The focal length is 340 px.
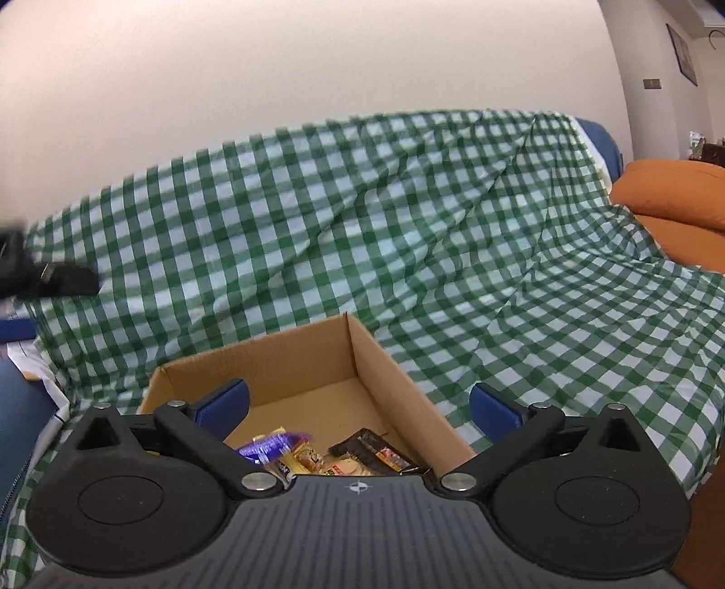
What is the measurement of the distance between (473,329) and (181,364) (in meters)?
0.48

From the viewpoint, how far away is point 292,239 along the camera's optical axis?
0.66 meters

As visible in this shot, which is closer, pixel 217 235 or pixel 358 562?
pixel 358 562

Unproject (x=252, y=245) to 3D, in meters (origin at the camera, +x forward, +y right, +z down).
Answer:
(0.644, -0.211, -0.114)

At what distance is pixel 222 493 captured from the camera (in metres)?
0.05

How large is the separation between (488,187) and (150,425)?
0.84 m

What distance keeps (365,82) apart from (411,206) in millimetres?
362

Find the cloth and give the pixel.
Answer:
(408, 218)

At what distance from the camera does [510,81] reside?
0.85m

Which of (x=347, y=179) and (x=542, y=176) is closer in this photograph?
(x=347, y=179)

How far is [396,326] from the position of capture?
633mm

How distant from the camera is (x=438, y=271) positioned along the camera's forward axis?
0.69 m

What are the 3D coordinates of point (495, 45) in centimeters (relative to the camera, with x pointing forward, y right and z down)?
(81.6, 45.5, -86.0)

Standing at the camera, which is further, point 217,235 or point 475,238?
point 475,238

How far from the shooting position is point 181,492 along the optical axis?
0.159ft

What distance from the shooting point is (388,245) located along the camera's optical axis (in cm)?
70.3

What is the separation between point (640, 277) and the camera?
23.15 inches

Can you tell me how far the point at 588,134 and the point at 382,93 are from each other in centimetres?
77.4
